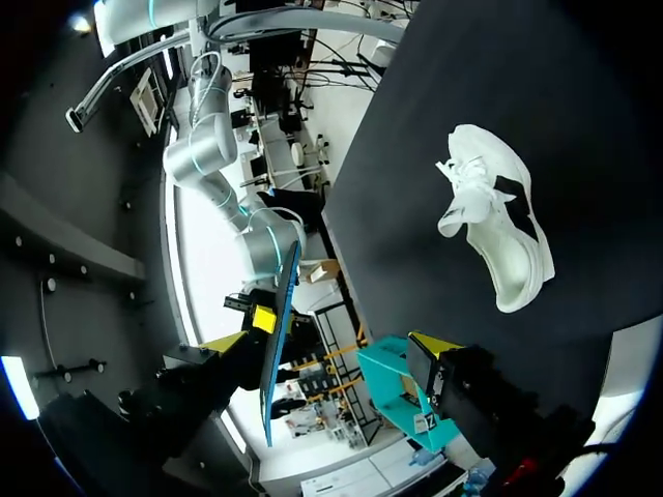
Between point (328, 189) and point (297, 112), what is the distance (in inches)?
58.81

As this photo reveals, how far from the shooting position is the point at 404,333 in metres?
0.694

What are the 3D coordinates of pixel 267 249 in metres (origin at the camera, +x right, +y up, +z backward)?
(-0.146, 0.012, -0.505)

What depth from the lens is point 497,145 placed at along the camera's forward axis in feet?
0.713

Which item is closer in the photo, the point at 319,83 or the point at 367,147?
the point at 367,147

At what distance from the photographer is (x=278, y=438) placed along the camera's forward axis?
2592 mm

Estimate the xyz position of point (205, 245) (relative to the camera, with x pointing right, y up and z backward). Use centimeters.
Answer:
(-197.2, 12.8, -308.9)

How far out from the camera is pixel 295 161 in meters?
2.718

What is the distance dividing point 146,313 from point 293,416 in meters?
2.783

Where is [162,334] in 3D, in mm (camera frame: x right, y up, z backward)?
(-2426, -1174, -2321)

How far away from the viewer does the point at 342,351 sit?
7.441 ft

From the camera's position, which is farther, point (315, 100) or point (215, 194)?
point (315, 100)

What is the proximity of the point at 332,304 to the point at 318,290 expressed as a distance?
31.1cm

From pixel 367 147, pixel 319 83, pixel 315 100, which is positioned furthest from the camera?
pixel 315 100

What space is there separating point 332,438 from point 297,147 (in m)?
4.461

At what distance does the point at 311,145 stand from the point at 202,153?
3212mm

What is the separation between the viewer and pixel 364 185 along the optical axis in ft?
2.271

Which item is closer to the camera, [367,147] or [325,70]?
[367,147]

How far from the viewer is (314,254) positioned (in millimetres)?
3354

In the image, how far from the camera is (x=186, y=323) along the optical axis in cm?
248.8

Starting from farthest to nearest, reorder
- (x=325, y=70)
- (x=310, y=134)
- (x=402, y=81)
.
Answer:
(x=310, y=134), (x=325, y=70), (x=402, y=81)

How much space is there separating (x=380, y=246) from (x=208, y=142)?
0.588m

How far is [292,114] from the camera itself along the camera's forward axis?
3174 mm
